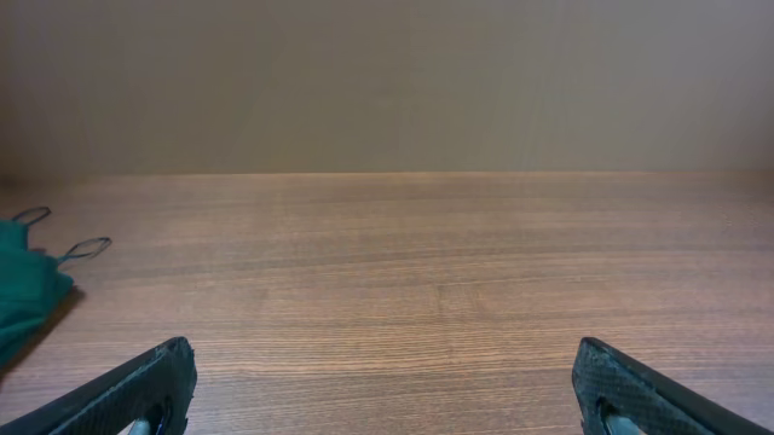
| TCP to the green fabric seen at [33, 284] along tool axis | 19.8 centimeters |
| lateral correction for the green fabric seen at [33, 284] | left |
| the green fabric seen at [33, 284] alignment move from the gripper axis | 29.9 centimeters left / 12.2 centimeters down |
